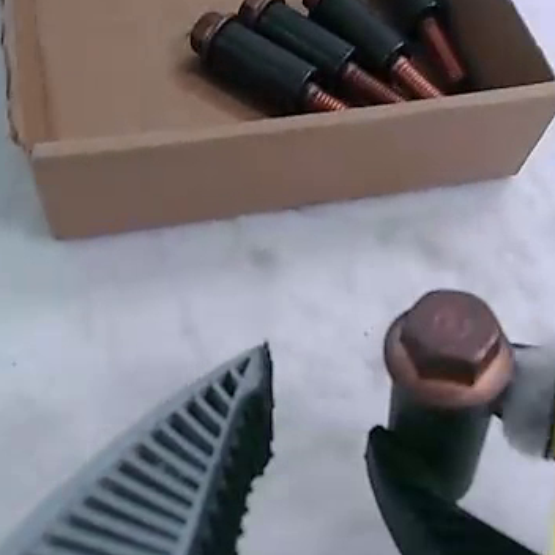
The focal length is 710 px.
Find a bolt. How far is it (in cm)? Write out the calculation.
Location: (336, 8)
Opposite edges: (360, 57), (388, 25)
Apparent size = √((388 − 360)² + (57 − 25)²) = 43 px
Real size ≈ 1.5 cm
Depth = focal length × real size / apparent size = 710 × 1.5 / 43 = 24.8 cm
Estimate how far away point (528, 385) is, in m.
0.118
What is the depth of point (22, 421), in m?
0.173
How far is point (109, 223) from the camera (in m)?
0.199
